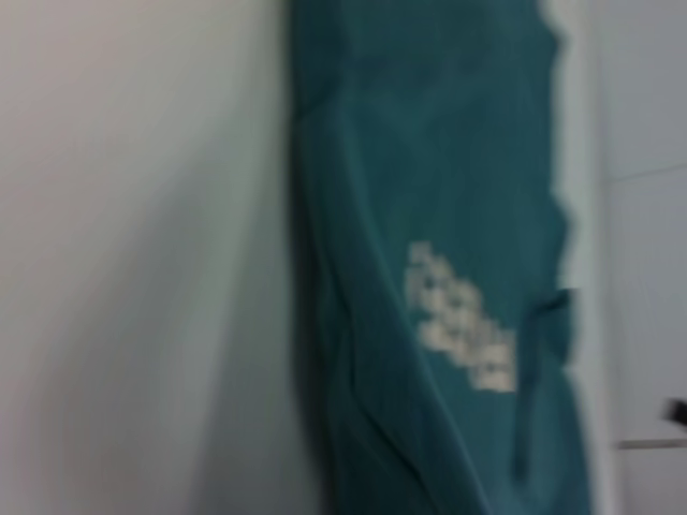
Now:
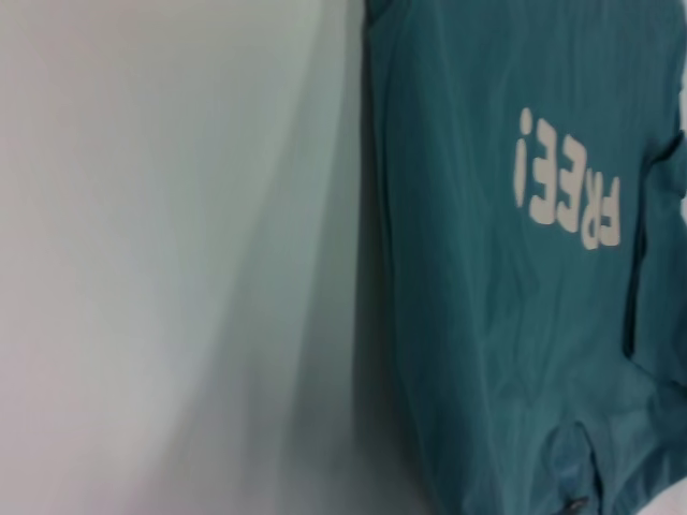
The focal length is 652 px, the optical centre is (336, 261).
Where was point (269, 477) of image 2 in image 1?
out of view
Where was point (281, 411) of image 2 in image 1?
out of view
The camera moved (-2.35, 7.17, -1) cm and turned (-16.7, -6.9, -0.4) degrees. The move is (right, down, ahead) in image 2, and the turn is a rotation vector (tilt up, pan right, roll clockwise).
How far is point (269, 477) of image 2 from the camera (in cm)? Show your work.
In image 1: out of view, so can't triangulate
Depth by eye ≈ 18.6 cm
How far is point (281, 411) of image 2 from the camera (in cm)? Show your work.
In image 1: out of view, so can't triangulate
Depth by eye ≈ 19.0 cm
